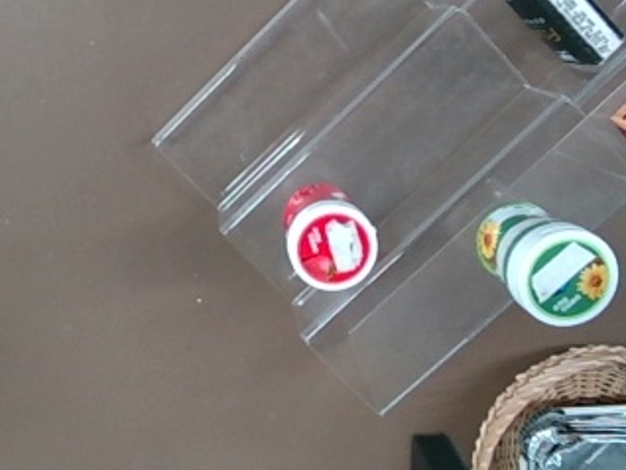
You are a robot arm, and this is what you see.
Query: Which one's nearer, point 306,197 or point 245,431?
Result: Point 306,197.
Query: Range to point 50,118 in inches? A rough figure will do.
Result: ~24 in.
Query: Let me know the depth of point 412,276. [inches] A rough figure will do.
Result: ~24 in.
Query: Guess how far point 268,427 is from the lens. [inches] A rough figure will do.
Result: ~26 in.
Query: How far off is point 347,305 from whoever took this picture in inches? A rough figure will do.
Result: ~25 in.
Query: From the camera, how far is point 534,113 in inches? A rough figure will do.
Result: ~24 in.
